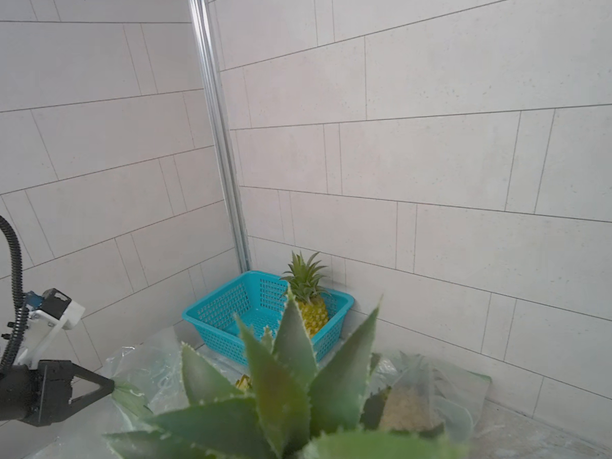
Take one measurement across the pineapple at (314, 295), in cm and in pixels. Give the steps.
Physical span ≈ 16.0 cm
Edge pixels: (294, 253), (327, 322)
Span in pixels = √((327 − 294)² + (322 − 253)²) = 76 px
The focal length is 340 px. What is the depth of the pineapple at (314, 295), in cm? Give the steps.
Distance from the camera = focal length × physical span / span in pixels = 340 × 16.0 / 76 = 71.6 cm
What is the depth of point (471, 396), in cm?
60.7
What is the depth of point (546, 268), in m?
0.509
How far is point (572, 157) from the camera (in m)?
0.442
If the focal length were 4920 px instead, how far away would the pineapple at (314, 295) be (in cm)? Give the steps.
Distance from the camera = focal length × physical span / span in pixels = 4920 × 16.0 / 76 = 1035.8 cm
